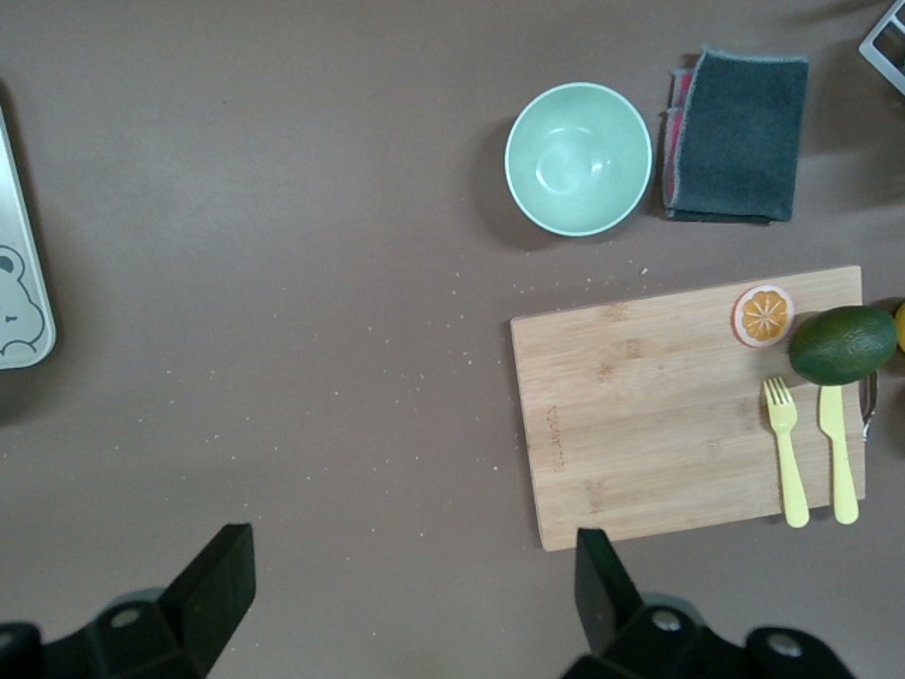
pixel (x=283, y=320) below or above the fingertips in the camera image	above
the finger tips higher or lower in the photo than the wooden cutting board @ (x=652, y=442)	lower
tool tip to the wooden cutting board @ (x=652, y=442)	0.418 metres
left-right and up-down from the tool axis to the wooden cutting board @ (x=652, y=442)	right by 0.204 metres and down by 0.079 metres
